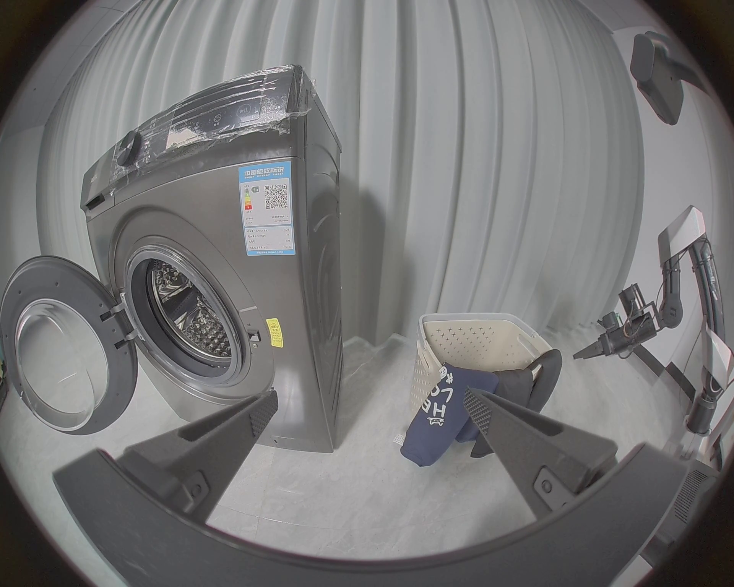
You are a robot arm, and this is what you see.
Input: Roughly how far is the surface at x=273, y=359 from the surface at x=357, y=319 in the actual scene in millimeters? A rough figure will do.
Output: About 695 millimetres.
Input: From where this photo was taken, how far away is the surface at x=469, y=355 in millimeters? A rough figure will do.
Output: About 687 millimetres.
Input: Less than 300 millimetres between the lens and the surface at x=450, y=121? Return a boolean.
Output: False
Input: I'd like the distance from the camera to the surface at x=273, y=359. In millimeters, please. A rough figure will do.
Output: About 320 millimetres.
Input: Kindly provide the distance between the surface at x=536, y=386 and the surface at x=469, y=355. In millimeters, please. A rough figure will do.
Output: About 300 millimetres.
